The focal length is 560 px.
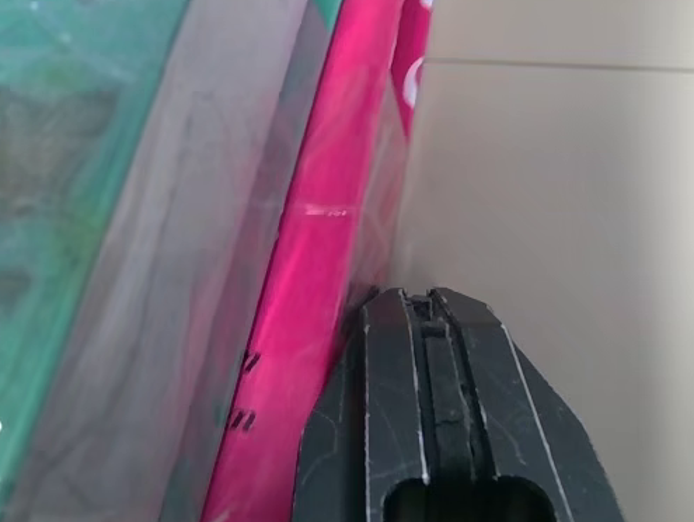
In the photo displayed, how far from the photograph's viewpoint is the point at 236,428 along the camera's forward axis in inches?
3.00

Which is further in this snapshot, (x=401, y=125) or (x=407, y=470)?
(x=401, y=125)

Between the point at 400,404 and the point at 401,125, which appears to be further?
the point at 401,125

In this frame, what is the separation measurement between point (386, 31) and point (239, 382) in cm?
6.4

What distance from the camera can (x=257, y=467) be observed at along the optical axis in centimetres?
7.3

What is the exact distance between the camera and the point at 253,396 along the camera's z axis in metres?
0.078

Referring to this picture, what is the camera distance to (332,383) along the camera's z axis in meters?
0.068

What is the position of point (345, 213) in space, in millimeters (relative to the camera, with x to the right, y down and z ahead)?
(0, -7, 85)

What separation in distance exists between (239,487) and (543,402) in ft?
0.132

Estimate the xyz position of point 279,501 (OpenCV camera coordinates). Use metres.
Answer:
(-0.009, 0.031, 0.072)

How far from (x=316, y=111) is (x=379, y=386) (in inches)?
1.99

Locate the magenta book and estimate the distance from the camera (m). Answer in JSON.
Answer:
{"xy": [327, 263], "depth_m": 0.083}

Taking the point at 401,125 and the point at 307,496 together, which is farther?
the point at 401,125

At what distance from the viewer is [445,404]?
0.065m

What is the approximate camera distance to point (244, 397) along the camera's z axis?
7.8cm

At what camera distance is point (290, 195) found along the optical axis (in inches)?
3.54

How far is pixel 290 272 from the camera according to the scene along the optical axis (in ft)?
0.278
